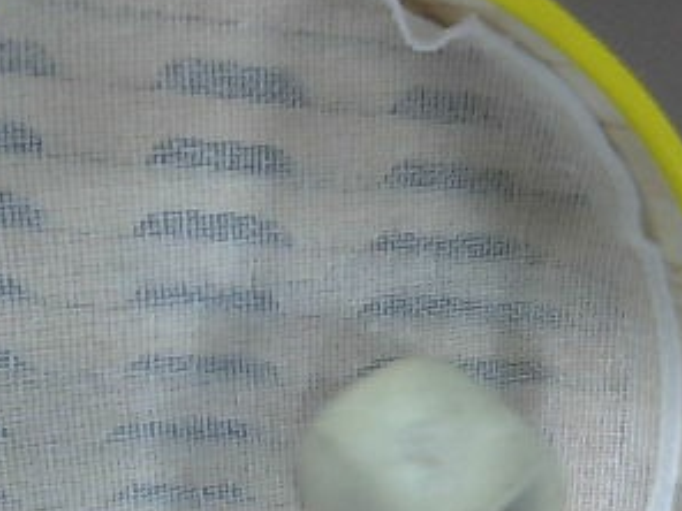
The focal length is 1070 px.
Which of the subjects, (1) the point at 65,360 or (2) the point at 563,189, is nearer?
(1) the point at 65,360

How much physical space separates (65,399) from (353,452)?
0.064 meters

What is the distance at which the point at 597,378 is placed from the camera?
0.847ft

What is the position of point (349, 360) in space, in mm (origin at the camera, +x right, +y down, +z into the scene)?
(2, 23, 234)

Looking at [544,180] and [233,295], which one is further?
[544,180]

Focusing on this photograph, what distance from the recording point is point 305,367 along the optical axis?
230mm

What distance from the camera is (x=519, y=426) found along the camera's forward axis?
0.803 ft

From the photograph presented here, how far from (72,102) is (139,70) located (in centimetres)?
1.4

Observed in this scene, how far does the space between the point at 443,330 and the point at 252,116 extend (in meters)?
0.066

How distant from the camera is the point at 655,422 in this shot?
0.862 ft

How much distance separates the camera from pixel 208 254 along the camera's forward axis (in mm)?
215

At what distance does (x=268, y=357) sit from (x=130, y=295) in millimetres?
34

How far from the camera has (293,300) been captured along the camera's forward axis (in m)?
0.226

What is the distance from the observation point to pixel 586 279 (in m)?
0.252

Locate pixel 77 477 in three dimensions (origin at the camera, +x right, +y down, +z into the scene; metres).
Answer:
(-0.054, 0.046, 0.214)

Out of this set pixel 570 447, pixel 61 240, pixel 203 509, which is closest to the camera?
pixel 61 240

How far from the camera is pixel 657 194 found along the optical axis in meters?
0.241

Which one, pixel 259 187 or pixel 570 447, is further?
pixel 570 447

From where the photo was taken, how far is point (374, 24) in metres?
0.218

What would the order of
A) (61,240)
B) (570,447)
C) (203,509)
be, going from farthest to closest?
(570,447) > (203,509) > (61,240)

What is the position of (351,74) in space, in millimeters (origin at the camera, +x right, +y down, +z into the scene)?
(2, -36, 220)

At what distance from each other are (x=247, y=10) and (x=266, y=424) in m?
0.086

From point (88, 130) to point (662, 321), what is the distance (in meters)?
0.138
